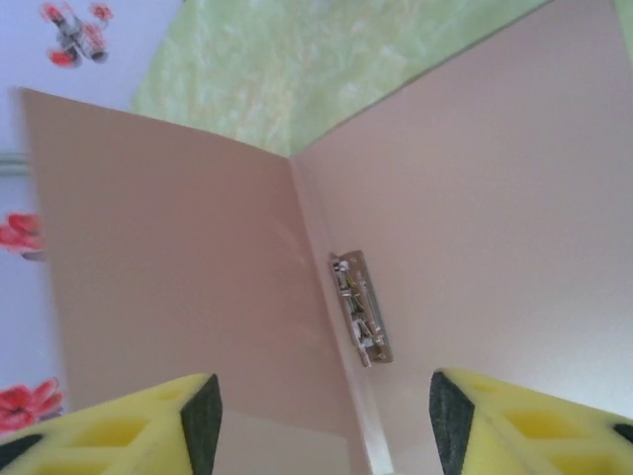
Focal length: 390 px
Distance of the spot at [506, 422] from camera < 4 centimeters? no
For the log: distance between the spot at [144, 73] and the spot at [117, 408]? Tell me briefly. Close to 58.4 centimeters.
Does the spot at [603, 163] appear closer to the camera than the spot at [144, 73] in this picture? yes
Who is nearer to the camera, the spot at [497, 299] or the spot at [116, 179]? Tell me briefly. Should be the spot at [116, 179].
does the spot at [266, 100] sit further than 70 centimeters away from the lens no
In this image, is the spot at [117, 408] over 10 centimeters away from the camera? no
